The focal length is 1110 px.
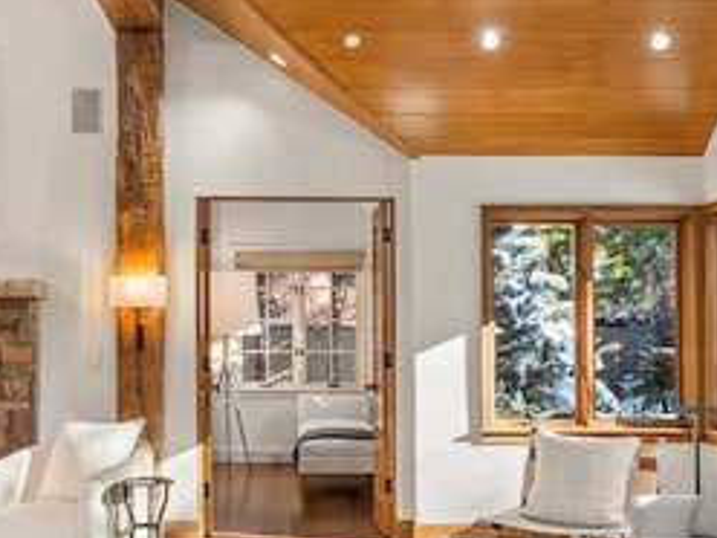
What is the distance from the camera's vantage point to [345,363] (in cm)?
1049

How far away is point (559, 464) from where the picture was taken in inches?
217

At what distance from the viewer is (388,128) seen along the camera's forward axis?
6516 mm

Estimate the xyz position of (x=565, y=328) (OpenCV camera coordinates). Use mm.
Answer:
(1245, 367, 6910)

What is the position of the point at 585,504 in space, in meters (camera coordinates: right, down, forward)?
(1.08, 1.13, 5.40)

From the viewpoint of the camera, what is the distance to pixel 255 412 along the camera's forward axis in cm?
1026

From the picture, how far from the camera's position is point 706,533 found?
465 centimetres

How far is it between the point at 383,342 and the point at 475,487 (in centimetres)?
104

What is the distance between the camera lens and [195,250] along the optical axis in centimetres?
673

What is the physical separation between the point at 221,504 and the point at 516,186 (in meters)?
3.14

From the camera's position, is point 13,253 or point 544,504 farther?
point 13,253

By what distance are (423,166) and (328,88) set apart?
809mm

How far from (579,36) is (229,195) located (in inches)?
88.4

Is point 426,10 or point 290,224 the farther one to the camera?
point 290,224

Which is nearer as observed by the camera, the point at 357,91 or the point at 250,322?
the point at 357,91

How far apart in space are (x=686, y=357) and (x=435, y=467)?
164 cm

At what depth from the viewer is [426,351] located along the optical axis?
6725 millimetres

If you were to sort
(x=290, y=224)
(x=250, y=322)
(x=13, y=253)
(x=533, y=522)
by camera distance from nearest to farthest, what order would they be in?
(x=533, y=522) < (x=13, y=253) < (x=250, y=322) < (x=290, y=224)

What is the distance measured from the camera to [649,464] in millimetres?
5970

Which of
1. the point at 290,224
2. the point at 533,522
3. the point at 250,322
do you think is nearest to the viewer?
the point at 533,522

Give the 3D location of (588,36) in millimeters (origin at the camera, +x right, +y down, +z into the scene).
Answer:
(1138, -1161, 5755)

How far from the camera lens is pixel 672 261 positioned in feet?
22.7

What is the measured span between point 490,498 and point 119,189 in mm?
2879
